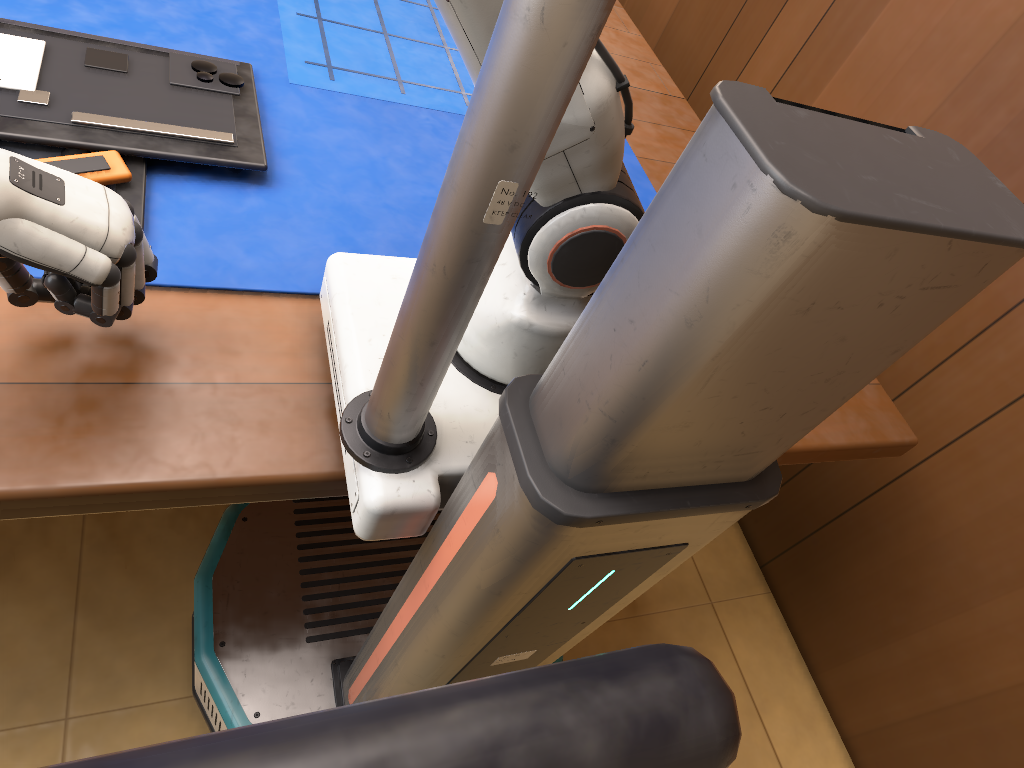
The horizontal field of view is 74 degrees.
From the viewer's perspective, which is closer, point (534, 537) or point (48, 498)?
point (534, 537)

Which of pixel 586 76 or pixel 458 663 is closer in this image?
pixel 586 76

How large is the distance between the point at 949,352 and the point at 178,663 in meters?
1.575

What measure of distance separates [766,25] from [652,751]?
1932 millimetres

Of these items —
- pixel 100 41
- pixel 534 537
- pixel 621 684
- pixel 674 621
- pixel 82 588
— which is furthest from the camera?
pixel 674 621

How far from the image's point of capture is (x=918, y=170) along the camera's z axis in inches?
13.90

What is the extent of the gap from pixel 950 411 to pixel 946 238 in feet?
4.055

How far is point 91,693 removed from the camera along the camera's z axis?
1.135 m

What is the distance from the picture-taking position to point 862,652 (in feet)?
5.039

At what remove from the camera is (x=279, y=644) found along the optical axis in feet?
3.411

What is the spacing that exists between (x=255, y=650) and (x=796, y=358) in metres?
0.936

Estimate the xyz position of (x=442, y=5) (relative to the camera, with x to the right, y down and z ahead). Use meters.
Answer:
(-0.045, -0.246, 0.443)

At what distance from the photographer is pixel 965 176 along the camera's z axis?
374 millimetres

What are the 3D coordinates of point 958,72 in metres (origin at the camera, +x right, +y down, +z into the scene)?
(0.882, -0.615, 1.346)

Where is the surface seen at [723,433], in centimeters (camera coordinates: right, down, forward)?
(13.8, 3.2, 44.6)

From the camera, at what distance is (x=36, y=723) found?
108.6 cm

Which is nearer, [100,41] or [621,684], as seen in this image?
[621,684]

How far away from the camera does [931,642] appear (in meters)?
1.394

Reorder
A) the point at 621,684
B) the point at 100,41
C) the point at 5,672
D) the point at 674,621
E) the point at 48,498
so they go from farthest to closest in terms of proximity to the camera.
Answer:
the point at 674,621
the point at 5,672
the point at 100,41
the point at 48,498
the point at 621,684

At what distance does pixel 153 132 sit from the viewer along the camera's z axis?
844 mm

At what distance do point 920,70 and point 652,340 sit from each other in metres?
1.443

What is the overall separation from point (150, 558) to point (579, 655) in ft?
2.929

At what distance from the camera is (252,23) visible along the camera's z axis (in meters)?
1.137
